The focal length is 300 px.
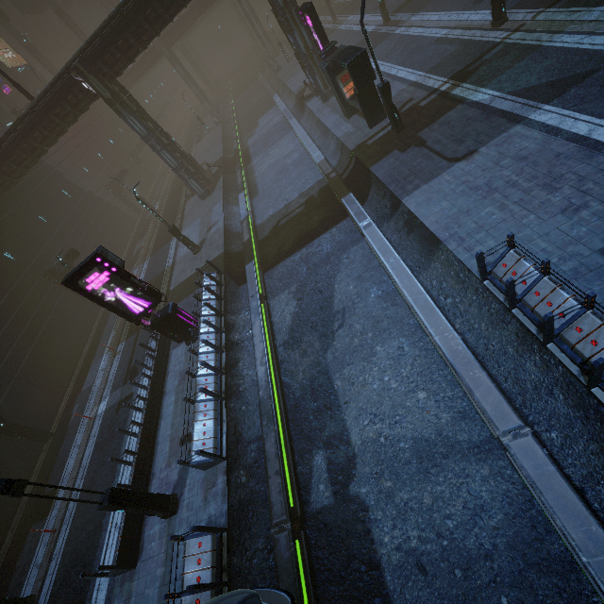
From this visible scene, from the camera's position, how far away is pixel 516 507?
22.2 feet

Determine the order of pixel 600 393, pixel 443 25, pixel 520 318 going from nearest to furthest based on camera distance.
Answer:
pixel 600 393
pixel 520 318
pixel 443 25

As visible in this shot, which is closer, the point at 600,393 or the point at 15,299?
the point at 600,393

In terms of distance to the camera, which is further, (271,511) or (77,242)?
(77,242)

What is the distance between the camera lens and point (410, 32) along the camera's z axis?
23.2 m

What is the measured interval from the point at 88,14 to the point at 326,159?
77.8 meters

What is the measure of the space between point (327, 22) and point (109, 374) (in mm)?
52405

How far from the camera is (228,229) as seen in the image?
2230cm

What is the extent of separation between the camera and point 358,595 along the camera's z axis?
7.41m

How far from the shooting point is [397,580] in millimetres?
7168

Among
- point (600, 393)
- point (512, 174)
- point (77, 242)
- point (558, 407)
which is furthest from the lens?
point (77, 242)

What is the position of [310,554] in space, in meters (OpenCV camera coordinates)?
(0.25, 7.07, 8.45)

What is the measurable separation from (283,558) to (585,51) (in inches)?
816

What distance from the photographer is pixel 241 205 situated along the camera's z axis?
23.6m

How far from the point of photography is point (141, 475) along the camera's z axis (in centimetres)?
1180

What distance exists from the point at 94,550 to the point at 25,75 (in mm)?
74578

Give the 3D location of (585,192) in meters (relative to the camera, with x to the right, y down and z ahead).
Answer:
(8.21, -3.18, 8.74)

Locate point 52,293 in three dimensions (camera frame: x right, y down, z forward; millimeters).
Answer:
(-19915, -640, 24094)

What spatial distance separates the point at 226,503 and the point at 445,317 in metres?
9.03

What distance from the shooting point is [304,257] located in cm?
1645

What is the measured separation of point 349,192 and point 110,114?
52.0 metres

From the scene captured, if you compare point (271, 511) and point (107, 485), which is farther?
point (107, 485)

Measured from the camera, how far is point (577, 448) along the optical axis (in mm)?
6594
